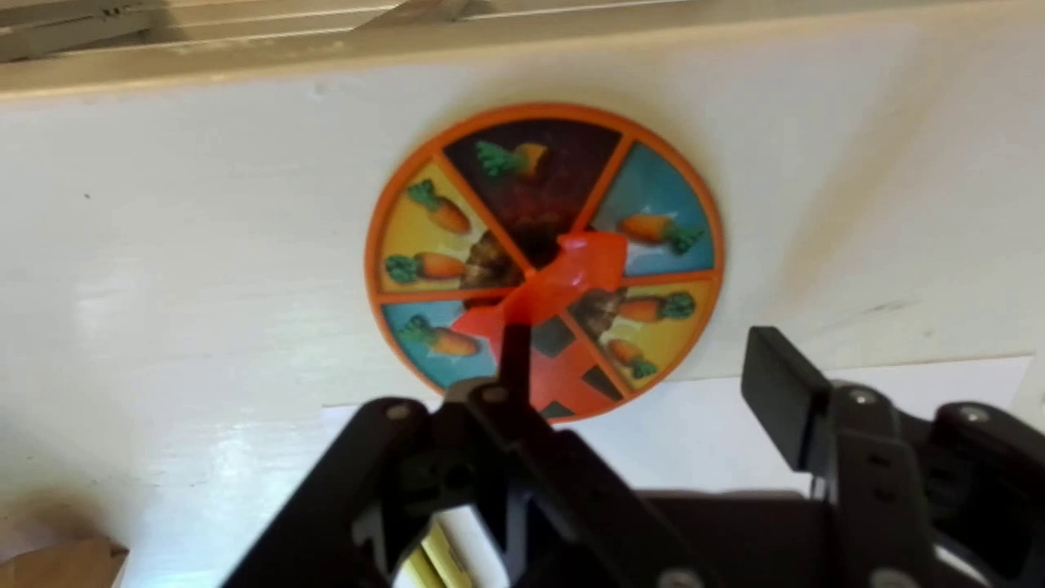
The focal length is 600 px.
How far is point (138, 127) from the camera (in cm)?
14.1
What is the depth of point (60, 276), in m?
0.161
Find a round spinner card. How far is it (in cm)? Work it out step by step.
Position in the image: (542, 178)
Opposite edges: (375, 214), (715, 300)
Span in the image = √((715 - 375)² + (300 - 214)²) = 351 px
Real span ≈ 9.5 cm
Depth = focal length × real span / span in the image = 600 × 9.5 / 351 = 16.2 cm
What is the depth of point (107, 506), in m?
0.210
